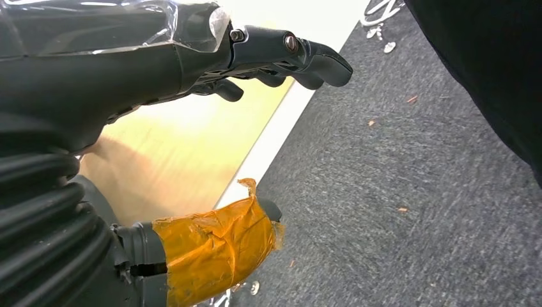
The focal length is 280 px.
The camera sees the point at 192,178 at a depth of 78cm.
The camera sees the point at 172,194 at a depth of 80cm.
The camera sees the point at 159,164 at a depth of 76cm.
